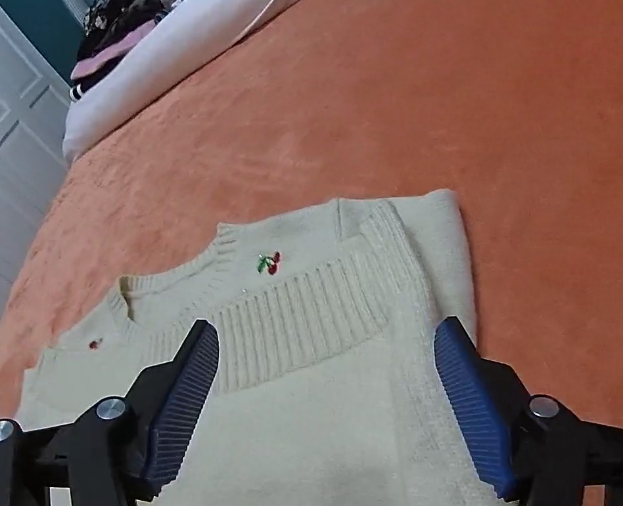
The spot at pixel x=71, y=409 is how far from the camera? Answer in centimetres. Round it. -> 35 centimetres from the camera.
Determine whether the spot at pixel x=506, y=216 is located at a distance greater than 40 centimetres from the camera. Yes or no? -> no
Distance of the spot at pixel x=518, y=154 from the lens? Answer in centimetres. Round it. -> Close to 26 centimetres.
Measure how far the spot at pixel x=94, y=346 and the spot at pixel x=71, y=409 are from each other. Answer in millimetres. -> ~76 millimetres
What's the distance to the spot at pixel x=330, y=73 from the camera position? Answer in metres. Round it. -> 0.49 metres from the camera.
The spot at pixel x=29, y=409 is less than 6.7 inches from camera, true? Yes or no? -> no
